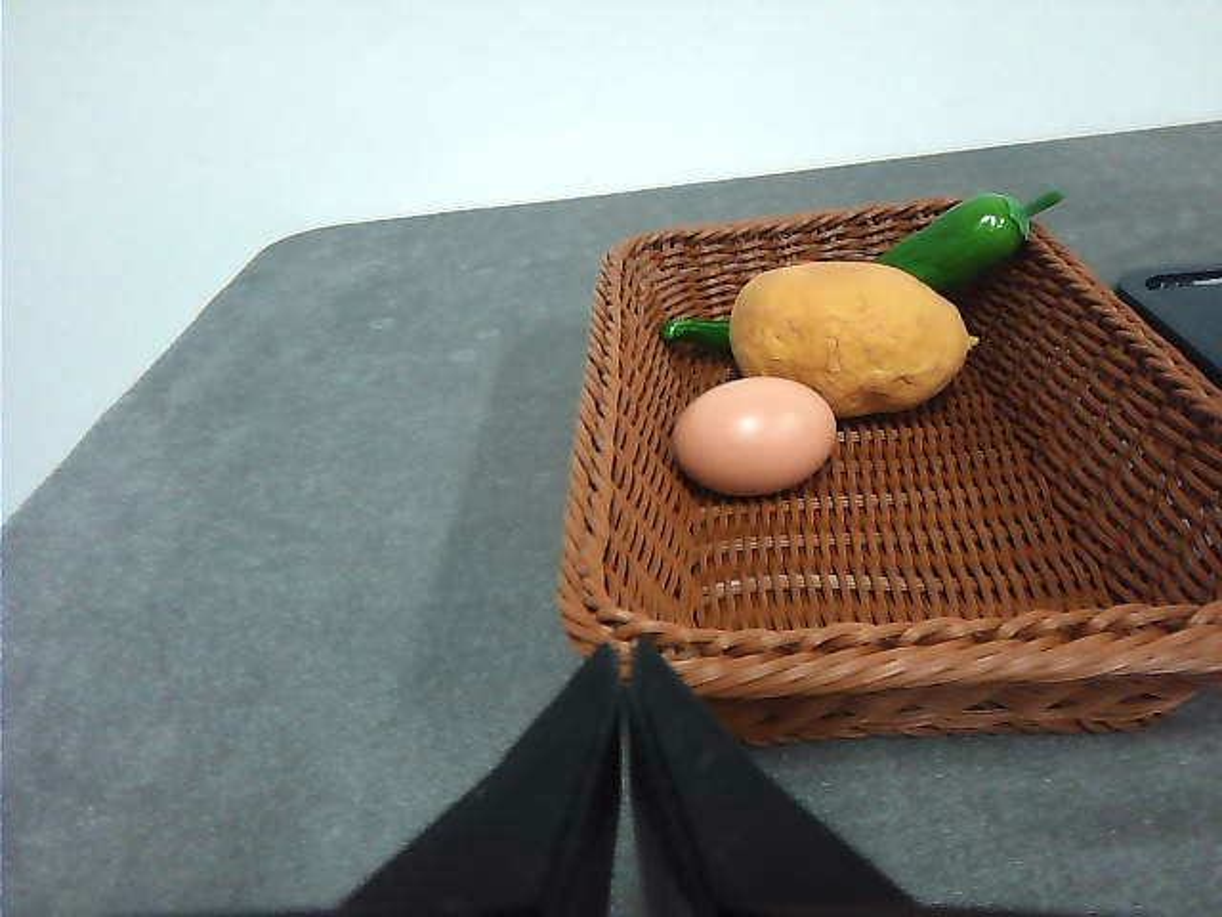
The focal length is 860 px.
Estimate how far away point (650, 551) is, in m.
0.270
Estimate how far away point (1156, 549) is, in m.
0.257
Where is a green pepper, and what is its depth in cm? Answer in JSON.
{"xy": [963, 237], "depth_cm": 36.7}
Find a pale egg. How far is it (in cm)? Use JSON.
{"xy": [755, 434], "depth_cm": 30.6}
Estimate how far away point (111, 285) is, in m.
0.729
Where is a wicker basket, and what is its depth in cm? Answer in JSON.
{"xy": [862, 660], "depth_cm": 19.2}
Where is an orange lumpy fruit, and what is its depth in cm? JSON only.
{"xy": [850, 337], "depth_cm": 32.6}
